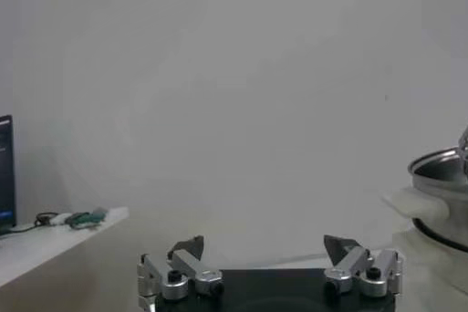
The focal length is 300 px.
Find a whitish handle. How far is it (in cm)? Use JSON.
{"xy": [411, 202], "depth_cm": 34.8}
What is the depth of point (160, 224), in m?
0.749
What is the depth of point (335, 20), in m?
0.616
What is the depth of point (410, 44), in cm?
59.9
